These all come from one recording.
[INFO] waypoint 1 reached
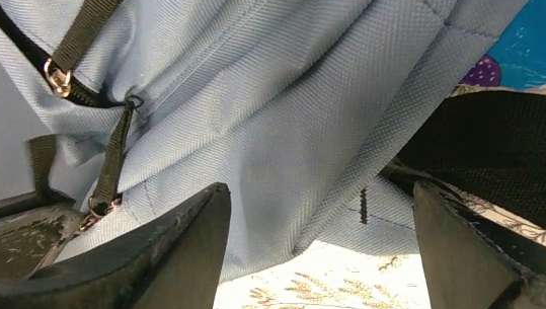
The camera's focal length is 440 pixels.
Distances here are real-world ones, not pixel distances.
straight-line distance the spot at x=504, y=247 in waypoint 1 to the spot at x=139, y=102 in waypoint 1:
13.9 cm
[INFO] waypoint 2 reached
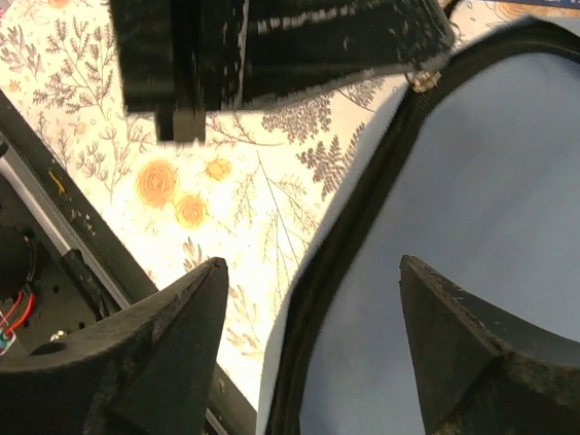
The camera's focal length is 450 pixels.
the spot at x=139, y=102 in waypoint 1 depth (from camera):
17.5 cm
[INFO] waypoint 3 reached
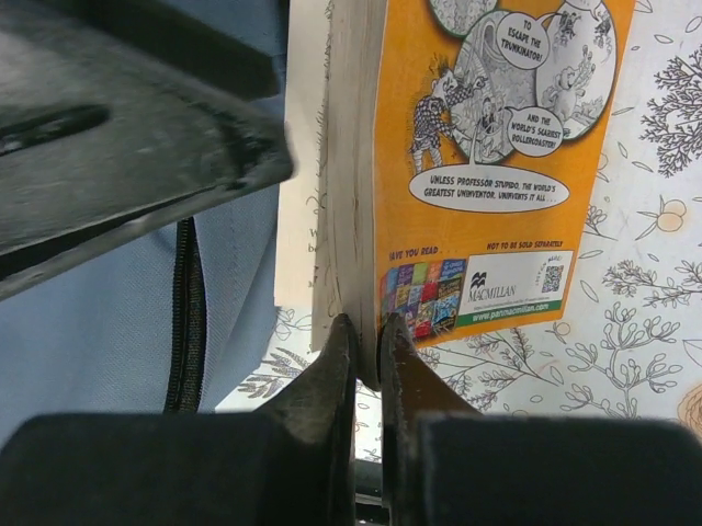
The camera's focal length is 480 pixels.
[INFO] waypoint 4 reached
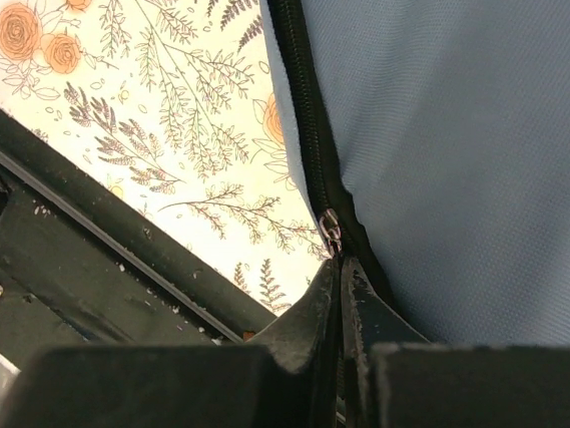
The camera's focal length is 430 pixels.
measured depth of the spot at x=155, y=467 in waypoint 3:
3.2 cm
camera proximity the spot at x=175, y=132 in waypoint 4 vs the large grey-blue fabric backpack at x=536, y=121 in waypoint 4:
The large grey-blue fabric backpack at x=536, y=121 in waypoint 4
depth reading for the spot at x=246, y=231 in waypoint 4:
28.6 cm
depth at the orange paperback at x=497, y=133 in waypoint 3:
18.0 cm
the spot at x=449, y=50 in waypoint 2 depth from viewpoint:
13.9 cm
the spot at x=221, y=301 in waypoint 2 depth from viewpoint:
13.9 cm
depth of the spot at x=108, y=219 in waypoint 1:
20.0 cm
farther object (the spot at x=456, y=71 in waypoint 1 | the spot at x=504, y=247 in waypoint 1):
The spot at x=456, y=71 in waypoint 1
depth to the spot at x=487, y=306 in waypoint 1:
8.0 cm
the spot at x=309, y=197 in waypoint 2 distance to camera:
32.0 cm
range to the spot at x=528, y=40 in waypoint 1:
11.9 cm
